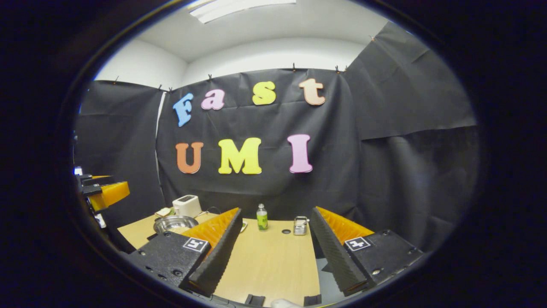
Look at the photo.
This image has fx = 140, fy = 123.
**Out of pixel (x=264, y=231) and pixel (x=306, y=106), which one is the farther away?**
pixel (x=306, y=106)

**What distance is there between pixel (x=306, y=106) and pixel (x=239, y=75) (cm)?**
71.1 centimetres

**Is pixel (x=357, y=140) set back farther from the camera than pixel (x=185, y=115)? (Y/N)**
N

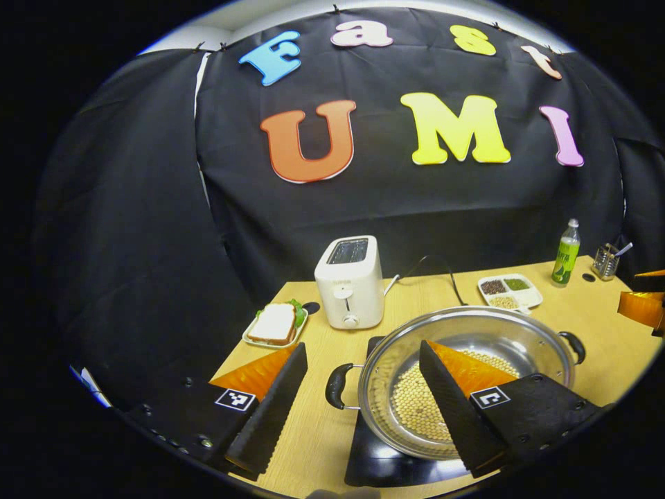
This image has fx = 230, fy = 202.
**Out of pixel (x=228, y=315) and pixel (x=403, y=355), which one is the farther away?**
pixel (x=228, y=315)

**What distance is there between pixel (x=289, y=378) and pixel (x=383, y=231) (cm)?**
63.1 centimetres

**Is pixel (x=289, y=378) set back farther from the camera than pixel (x=214, y=279)? (Y/N)**
N

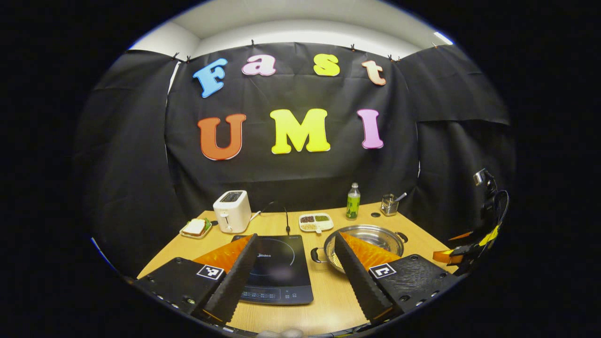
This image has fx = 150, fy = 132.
**Out of pixel (x=191, y=137) and pixel (x=380, y=194), which one is the farther away?**
pixel (x=380, y=194)

**What distance is there between pixel (x=190, y=144) and pixel (x=267, y=193) (cm)?**
62.9 centimetres

